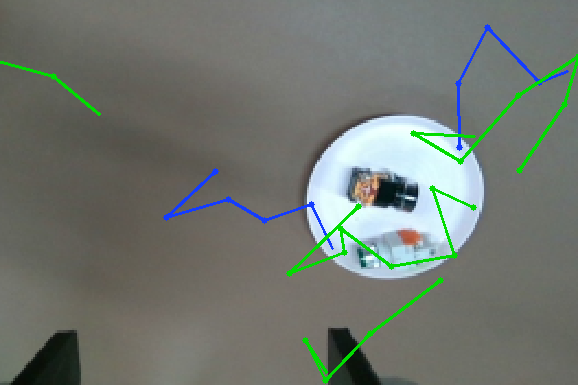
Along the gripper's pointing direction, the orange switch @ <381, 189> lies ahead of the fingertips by 273 mm.
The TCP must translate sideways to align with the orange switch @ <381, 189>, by 168 mm to the right.
